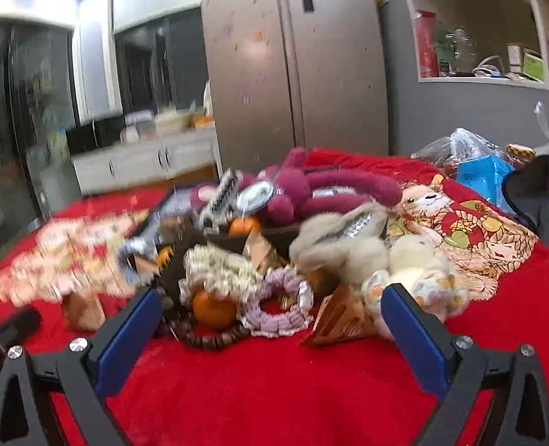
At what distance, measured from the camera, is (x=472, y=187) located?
361 millimetres

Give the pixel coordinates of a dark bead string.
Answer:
(210, 339)

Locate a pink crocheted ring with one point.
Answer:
(279, 304)

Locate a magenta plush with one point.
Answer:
(322, 192)

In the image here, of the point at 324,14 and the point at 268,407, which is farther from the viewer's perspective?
the point at 324,14

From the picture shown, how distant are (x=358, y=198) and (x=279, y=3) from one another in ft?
3.998

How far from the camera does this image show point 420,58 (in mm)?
854

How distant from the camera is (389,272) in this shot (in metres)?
0.206

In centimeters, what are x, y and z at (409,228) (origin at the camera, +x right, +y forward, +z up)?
(17.7, 31.5, -0.9)

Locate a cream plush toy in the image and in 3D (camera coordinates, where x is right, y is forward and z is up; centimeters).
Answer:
(413, 270), at (10.7, 18.3, -3.8)

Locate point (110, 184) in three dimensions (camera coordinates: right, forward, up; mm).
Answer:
(-1285, 1764, 286)

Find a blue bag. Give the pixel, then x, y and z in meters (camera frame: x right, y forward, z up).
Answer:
(482, 175), at (0.359, 0.347, 0.076)

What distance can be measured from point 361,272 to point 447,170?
17.04 inches

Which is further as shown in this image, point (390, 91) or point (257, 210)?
point (390, 91)

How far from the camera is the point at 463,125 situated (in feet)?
2.384

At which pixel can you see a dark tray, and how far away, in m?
[271,233], 0.276 m

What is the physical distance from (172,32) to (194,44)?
10.07 inches

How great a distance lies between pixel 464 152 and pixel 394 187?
32.0 centimetres

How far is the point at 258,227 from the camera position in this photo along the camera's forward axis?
30.9 cm

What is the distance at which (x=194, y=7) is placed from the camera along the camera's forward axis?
5.062ft

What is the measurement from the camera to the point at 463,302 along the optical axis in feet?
0.481

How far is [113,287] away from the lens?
27.1 cm
